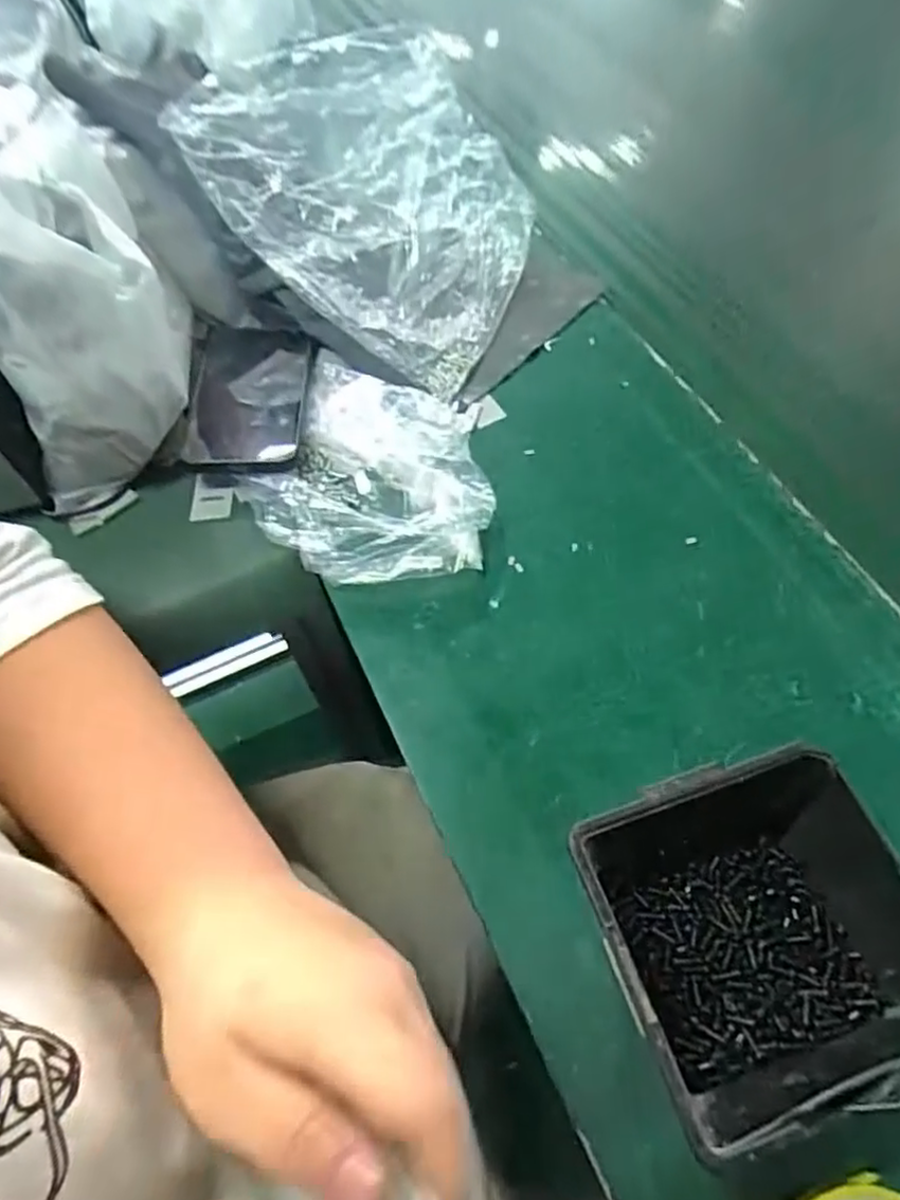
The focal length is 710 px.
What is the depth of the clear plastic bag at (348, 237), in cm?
51.7
